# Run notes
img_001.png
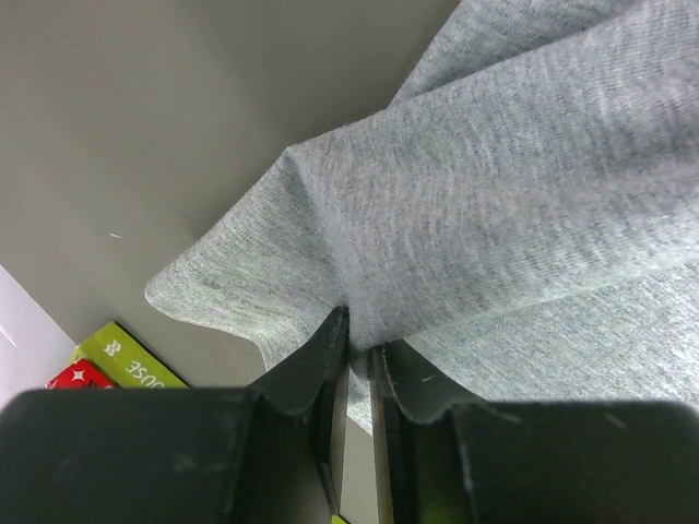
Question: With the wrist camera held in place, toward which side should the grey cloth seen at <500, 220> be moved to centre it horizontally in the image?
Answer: Left.

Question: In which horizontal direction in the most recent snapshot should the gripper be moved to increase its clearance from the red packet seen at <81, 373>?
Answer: Right.

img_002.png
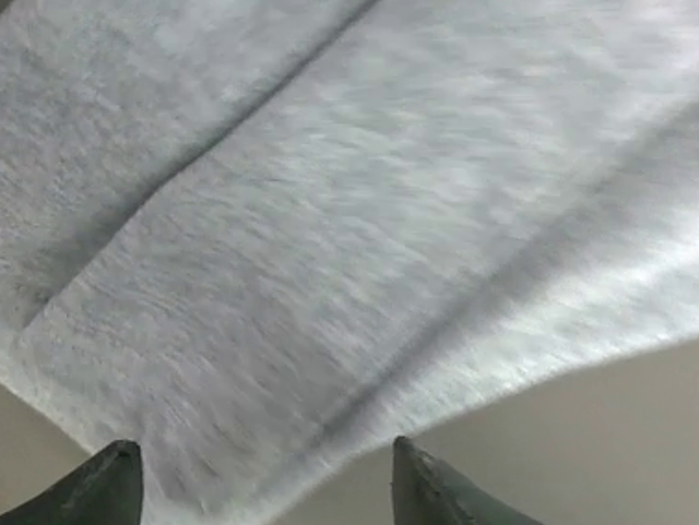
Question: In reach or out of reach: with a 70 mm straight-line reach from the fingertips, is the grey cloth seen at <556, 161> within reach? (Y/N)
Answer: N.

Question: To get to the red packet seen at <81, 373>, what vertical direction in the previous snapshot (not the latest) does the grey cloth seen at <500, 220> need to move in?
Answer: Down.

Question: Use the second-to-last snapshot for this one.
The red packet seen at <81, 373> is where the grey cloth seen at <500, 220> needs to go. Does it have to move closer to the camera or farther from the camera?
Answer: Farther.

